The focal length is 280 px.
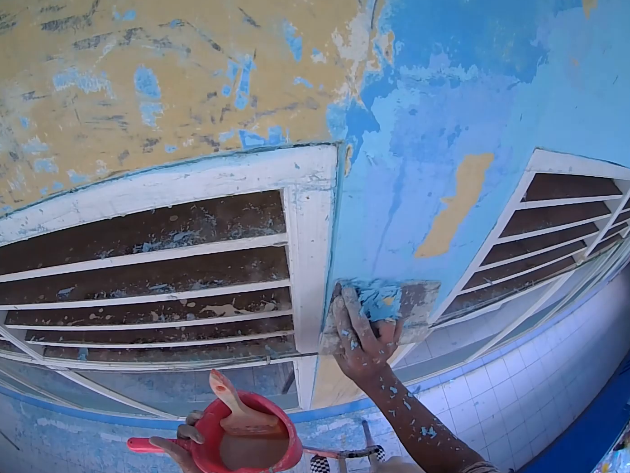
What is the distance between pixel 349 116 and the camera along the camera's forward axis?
184 millimetres

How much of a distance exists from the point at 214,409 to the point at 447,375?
110.87 inches

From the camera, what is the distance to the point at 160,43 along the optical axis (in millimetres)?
114

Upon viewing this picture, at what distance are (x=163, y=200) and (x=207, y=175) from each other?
4.6 centimetres

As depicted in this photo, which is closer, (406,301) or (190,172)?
(190,172)

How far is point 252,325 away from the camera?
1.580 ft

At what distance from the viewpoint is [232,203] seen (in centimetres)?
32.5

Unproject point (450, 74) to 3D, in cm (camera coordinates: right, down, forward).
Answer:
(10.3, -12.2, 16.7)

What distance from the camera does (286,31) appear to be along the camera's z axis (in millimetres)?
131

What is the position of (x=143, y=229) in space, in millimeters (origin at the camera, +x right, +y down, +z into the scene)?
(-207, -10, 291)

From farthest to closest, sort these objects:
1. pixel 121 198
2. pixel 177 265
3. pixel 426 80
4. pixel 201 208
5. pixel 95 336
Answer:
1. pixel 95 336
2. pixel 177 265
3. pixel 201 208
4. pixel 121 198
5. pixel 426 80

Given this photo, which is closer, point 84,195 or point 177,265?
point 84,195

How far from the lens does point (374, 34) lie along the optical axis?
0.458 ft

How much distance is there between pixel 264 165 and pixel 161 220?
0.18 meters

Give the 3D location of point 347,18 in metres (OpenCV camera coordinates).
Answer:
(0.021, -0.132, 0.130)

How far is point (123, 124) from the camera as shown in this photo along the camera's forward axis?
0.14 m

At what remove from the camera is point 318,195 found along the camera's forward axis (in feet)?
0.78

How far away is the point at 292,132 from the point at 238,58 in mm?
66

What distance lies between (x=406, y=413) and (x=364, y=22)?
1.539 feet

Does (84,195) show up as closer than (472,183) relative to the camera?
Yes

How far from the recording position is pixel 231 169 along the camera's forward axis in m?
0.20

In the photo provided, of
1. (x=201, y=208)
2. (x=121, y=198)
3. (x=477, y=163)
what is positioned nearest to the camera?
(x=121, y=198)

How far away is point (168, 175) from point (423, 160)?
0.697 ft
